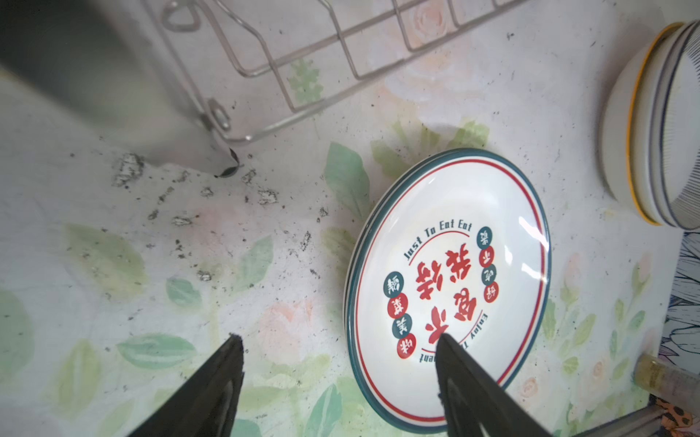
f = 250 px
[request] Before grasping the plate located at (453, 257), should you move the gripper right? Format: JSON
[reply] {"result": true}
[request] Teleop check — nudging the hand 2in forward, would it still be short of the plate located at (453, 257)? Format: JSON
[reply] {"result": true}
